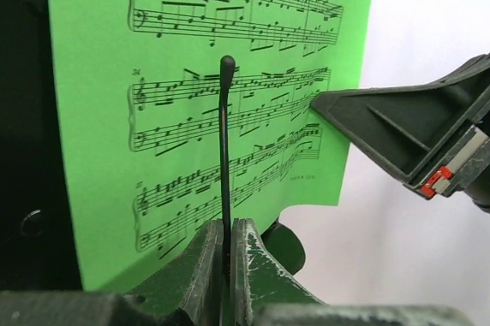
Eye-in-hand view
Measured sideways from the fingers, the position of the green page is 0.02 m to the left.
